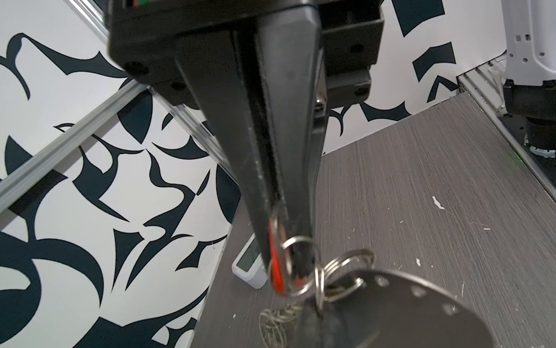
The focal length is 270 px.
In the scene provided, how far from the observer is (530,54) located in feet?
0.938

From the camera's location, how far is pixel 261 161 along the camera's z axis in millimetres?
87

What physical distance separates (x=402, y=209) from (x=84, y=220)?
61.1 cm

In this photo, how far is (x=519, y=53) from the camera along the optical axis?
29.5 centimetres

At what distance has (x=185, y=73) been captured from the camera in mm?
88

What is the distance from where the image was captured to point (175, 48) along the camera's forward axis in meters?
0.092

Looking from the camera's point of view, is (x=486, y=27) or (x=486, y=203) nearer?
(x=486, y=203)

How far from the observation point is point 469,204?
0.412 m

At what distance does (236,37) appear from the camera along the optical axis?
86mm

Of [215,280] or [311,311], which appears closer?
[311,311]

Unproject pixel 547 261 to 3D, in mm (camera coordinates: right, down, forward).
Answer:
(348, 107, 301)

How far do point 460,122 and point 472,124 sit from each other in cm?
2.9

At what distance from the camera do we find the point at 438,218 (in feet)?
1.420

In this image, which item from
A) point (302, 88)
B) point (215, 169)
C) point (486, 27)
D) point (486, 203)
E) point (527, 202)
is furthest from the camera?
point (215, 169)

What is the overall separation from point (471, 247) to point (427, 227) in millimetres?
75

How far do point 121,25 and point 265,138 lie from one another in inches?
2.22

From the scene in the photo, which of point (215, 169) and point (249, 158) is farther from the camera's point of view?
point (215, 169)

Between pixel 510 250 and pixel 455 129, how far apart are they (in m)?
0.280

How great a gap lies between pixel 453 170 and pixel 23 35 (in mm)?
866

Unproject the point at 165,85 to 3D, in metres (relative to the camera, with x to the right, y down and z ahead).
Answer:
(-0.044, -0.034, 0.116)

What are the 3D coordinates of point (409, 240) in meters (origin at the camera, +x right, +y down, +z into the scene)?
(0.231, 0.108, 0.442)

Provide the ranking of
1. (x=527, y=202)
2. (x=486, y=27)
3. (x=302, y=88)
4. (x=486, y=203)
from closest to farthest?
(x=302, y=88) → (x=527, y=202) → (x=486, y=203) → (x=486, y=27)

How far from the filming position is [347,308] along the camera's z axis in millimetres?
88
